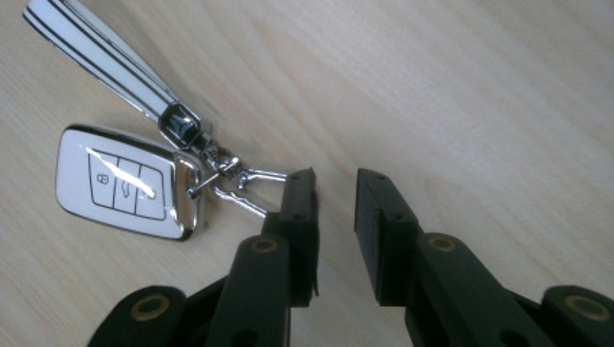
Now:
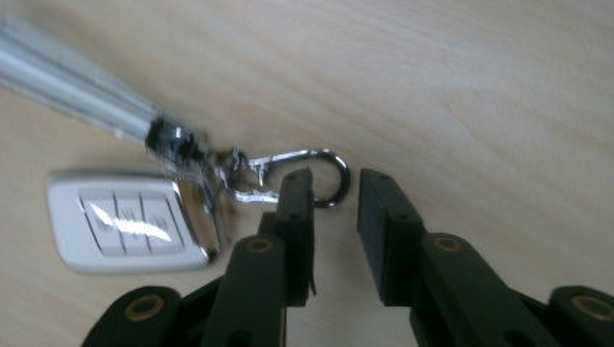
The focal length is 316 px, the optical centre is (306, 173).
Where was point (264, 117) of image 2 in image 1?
[263, 131]
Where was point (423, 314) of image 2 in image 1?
on the gripper
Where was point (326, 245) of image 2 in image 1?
hidden
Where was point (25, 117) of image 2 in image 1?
[67, 67]
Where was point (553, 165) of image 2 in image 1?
hidden
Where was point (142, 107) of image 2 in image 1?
[166, 91]
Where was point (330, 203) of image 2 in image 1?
hidden
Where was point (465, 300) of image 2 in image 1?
on the gripper
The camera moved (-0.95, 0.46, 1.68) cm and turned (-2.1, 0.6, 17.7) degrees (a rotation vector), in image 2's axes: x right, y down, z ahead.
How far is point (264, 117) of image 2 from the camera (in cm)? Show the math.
Same point in image 1: (263, 131)
Lens distortion: small
Without the rotation = (263, 131) rotated by (2.1, -0.6, -17.7) degrees = (247, 135)
Parallax in y = 135 - 117 = 18 px
Pixels from centre = 135 - 173 = -38 px
Depth = (focal length * move down - pixels from centre * move ahead) / parallax = (316 * 0.46 - (-38) * 1.68) / 18 = (145.36 - (-63.84)) / 18 = 209.2 / 18 = 11.6 cm
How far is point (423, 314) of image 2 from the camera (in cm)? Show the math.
Same point in image 1: it moves with the camera, so can't triangulate
Depth: about 6.8 cm
